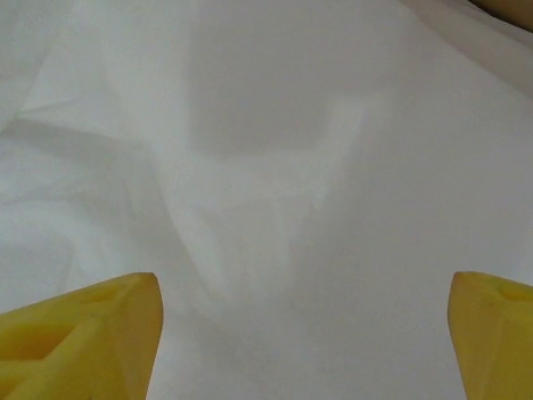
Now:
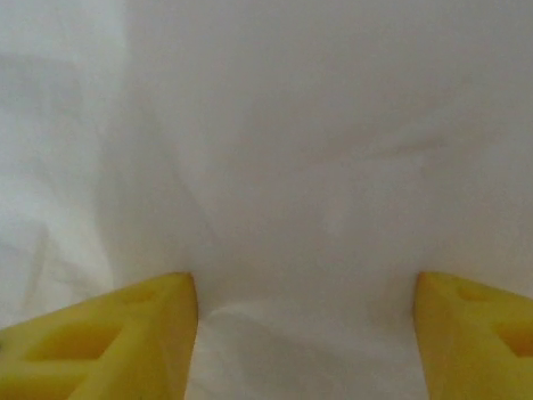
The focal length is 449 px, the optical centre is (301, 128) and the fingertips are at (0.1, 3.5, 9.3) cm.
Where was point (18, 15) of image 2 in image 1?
[86, 108]
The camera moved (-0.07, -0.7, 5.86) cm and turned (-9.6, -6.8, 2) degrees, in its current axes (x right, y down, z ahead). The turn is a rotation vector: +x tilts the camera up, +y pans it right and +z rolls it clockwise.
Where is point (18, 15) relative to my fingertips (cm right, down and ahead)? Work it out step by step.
In image 1: (86, 108)
Lens distortion: small
Without the rotation = (86, 108) rotated by (9.6, 6.8, -2) degrees = (143, 41)
Parallax in x = 143 - 18 = 125 px
Pixels from centre = 143 - 301 = -158 px
Depth = (focal length * move right - pixels from centre * move ahead) / parallax = (449 * (-0.07) - (-158) * 5.86) / 125 = (-31.43 - (-925.88)) / 125 = 894.45 / 125 = 7.2 cm
Right of the camera = (x - centre x) * depth / focal length = (18 - 301) * 7.2 / 449 = -4.5 cm
Down from the camera = (y - centre y) * depth / focal length = (15 - 128) * 7.2 / 449 = -1.8 cm
Offset = (right, down, depth) - fingertips = (-4.5, -1.8, 7.2) - (0.1, 3.5, 9.3) = (-4.6, -5.3, -2.1) cm
If I closed now, would that point be between the fingertips? no
